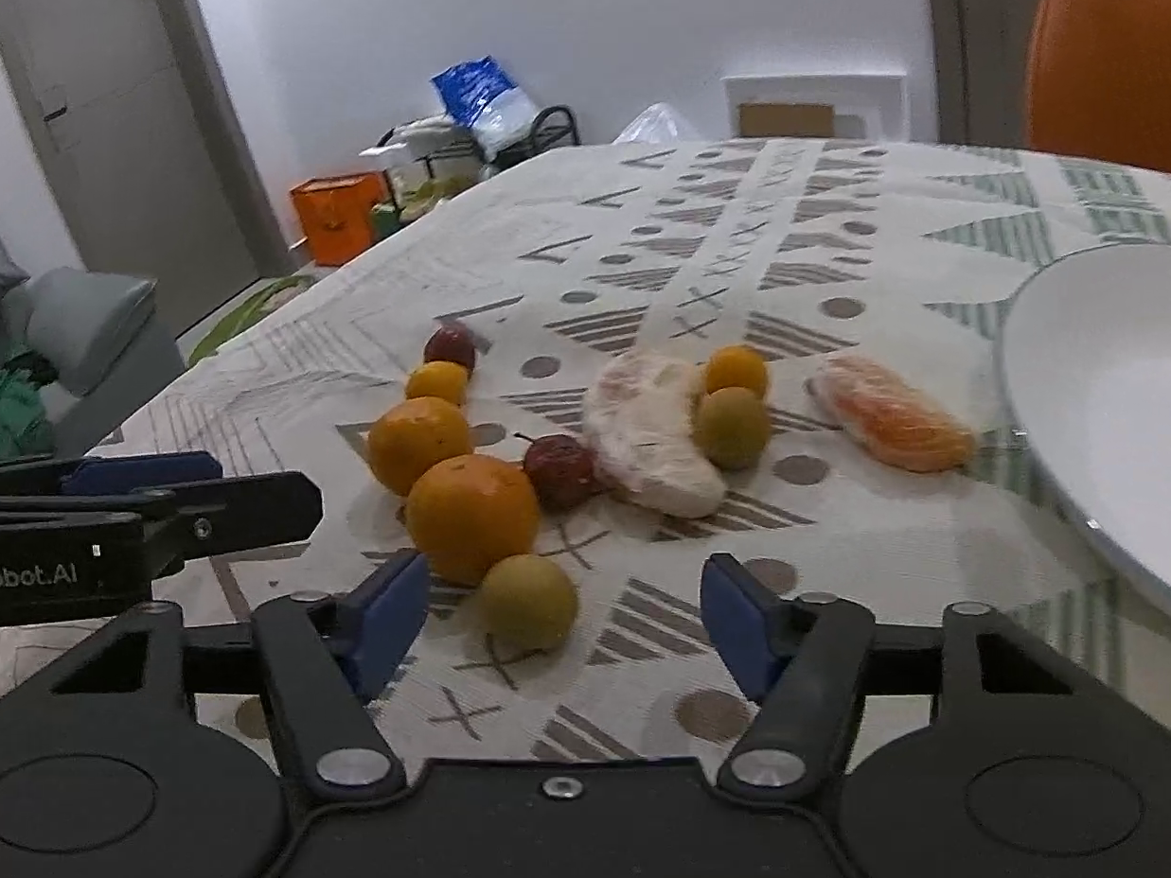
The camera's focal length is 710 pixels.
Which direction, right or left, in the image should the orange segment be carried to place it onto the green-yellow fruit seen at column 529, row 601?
left

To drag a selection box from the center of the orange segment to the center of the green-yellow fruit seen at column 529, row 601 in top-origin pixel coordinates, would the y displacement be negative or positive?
positive

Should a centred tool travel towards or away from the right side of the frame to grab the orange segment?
towards

